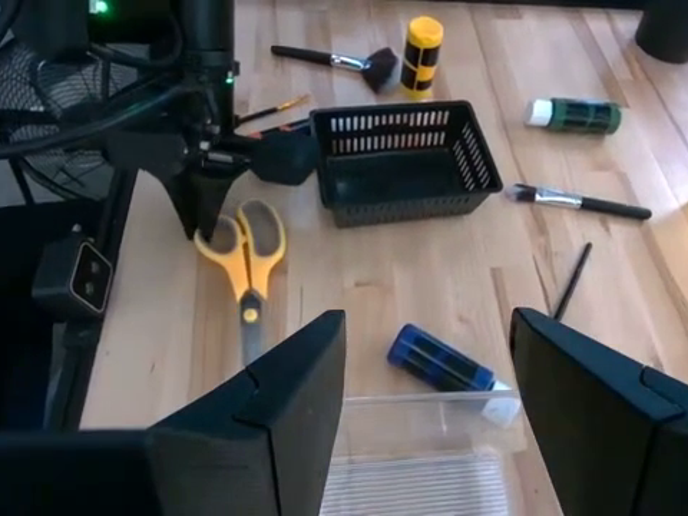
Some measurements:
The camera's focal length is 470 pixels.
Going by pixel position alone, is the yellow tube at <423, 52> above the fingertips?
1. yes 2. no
1.
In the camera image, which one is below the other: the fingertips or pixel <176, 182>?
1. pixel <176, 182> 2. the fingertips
2.
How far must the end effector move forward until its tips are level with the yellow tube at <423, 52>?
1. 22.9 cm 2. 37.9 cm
2.
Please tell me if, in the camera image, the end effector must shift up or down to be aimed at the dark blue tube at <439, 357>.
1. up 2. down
2.
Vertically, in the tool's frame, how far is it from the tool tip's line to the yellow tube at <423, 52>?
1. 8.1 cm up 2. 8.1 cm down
1.
